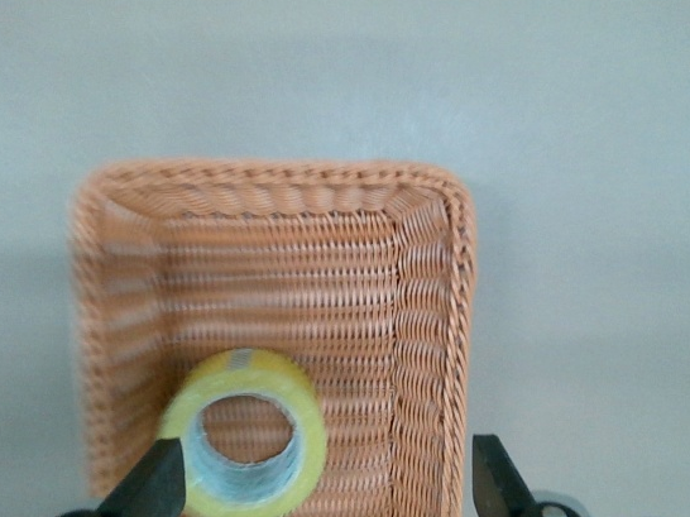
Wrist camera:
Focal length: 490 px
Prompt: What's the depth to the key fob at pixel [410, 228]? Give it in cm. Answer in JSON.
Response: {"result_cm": null}

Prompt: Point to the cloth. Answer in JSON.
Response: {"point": null}

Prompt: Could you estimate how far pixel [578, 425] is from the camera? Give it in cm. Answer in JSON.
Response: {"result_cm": 37.7}

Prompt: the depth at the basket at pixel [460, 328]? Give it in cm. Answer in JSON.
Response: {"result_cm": 30.7}

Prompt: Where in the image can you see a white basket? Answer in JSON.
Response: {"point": null}

